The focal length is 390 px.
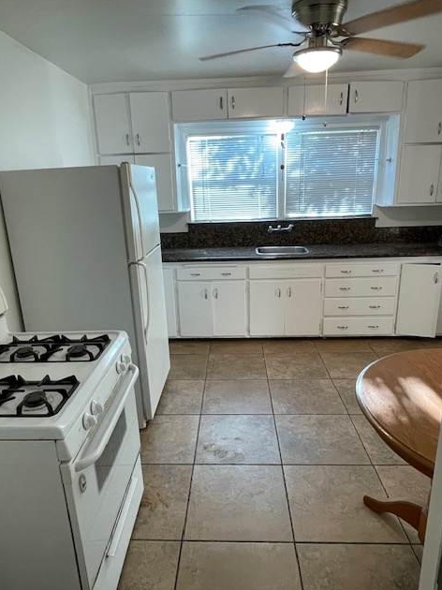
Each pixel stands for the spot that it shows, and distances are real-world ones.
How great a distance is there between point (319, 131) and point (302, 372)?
2.34 meters

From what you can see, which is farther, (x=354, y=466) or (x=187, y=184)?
(x=187, y=184)

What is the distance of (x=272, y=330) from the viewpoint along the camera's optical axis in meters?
3.77

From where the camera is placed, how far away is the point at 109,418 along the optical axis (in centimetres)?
138

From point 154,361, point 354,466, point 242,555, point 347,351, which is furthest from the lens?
point 347,351

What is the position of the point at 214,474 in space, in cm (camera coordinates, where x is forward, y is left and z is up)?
(216, 3, -100)

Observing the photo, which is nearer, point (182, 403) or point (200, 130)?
point (182, 403)

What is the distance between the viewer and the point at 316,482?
2.08 m

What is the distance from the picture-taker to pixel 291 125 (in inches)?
145

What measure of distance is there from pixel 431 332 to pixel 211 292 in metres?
2.10

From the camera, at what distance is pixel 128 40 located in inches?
96.3

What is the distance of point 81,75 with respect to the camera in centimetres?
320

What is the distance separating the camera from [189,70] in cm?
318

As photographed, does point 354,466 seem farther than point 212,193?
No

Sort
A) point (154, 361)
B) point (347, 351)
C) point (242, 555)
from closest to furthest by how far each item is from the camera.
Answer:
point (242, 555)
point (154, 361)
point (347, 351)

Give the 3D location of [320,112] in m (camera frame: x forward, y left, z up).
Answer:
(3.46, -0.89, 1.63)

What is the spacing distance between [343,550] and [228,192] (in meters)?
3.22

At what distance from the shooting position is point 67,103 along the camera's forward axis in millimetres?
3145

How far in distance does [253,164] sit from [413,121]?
1487 millimetres

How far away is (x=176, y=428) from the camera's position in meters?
2.58

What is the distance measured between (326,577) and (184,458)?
972mm

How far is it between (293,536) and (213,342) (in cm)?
224

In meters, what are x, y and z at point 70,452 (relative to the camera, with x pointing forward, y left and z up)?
(1.12, 0.43, -0.46)
